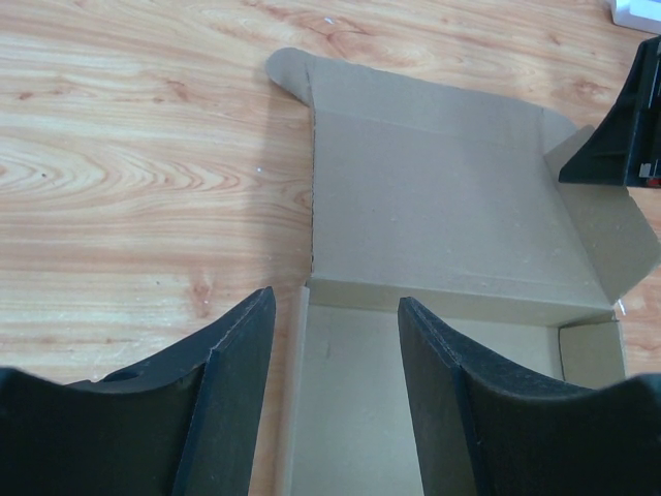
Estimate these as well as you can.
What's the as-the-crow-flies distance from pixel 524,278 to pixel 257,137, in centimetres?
25.2 cm
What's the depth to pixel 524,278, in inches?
12.6 in
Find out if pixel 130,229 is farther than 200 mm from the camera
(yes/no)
yes
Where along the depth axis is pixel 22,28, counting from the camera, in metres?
0.326 m
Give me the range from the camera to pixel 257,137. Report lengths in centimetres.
35.2 cm
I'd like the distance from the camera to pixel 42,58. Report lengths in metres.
0.324 m
